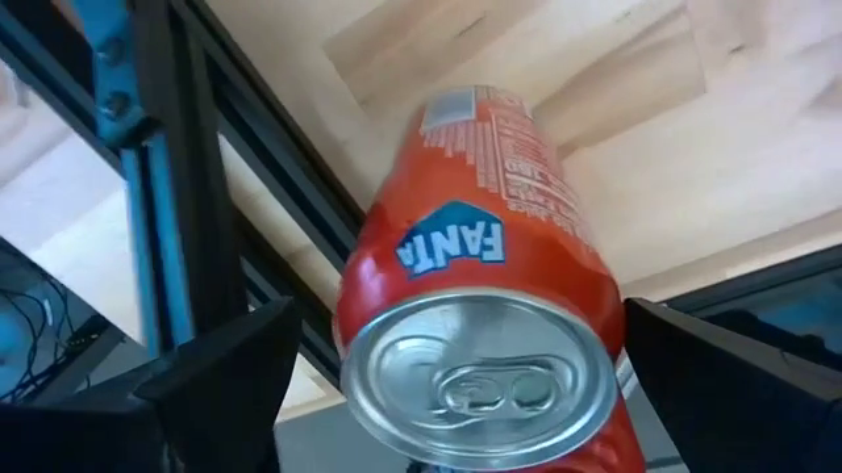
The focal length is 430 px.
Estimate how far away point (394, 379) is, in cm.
9.2
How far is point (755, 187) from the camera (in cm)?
18.2
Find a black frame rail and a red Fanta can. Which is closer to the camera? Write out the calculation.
Black frame rail: at (198, 197), depth ≈ 12.5 cm
Red Fanta can: at (480, 302), depth ≈ 7.8 cm
Depths: 7.8 < 12.5
Closer: red Fanta can
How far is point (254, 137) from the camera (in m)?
0.18
